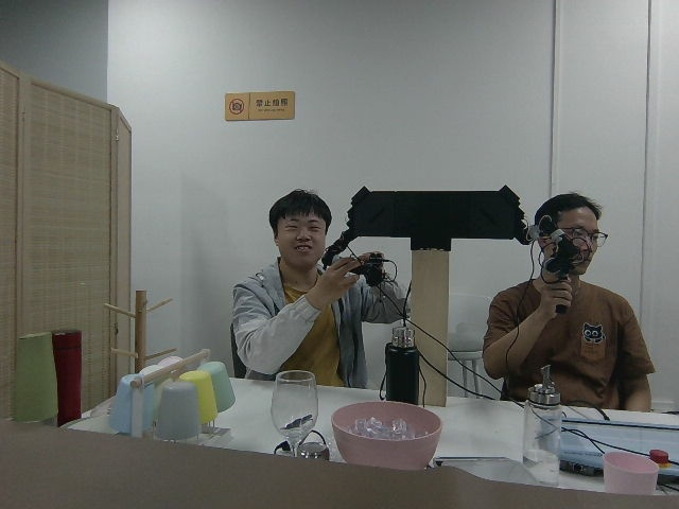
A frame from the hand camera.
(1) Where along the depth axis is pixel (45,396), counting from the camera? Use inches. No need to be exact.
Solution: About 34 in.
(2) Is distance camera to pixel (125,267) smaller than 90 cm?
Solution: No.
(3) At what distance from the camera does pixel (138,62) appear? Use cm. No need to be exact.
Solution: About 284 cm.
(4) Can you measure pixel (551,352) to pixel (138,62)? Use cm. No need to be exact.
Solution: About 265 cm.
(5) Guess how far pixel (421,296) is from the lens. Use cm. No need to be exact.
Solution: About 125 cm.
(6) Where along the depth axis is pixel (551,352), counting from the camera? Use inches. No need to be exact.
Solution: About 62 in.
